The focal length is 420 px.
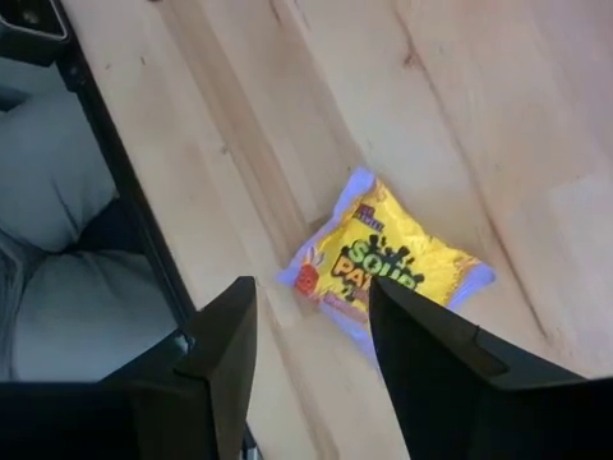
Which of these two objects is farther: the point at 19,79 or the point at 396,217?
the point at 19,79

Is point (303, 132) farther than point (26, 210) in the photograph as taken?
No

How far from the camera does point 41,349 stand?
17.47 inches

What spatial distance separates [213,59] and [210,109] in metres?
0.028

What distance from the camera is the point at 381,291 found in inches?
3.92

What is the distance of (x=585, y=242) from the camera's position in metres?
0.183

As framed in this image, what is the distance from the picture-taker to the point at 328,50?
213mm

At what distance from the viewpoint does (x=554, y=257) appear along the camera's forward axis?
187mm

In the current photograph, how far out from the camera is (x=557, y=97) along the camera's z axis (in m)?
0.180

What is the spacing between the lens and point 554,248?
0.187 meters

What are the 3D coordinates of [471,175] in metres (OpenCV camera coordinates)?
(0.076, -0.025, 0.196)

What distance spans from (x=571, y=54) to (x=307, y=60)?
11.8 centimetres

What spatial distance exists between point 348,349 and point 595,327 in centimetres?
11.4

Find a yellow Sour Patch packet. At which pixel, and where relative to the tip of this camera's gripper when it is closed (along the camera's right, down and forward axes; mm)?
[390,261], offset (34, -4, 85)

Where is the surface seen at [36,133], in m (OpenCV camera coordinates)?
(-0.328, -0.117, 0.484)

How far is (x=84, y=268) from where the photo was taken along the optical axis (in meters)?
0.494

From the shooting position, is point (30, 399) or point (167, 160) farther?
point (167, 160)

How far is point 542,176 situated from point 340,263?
9.7cm
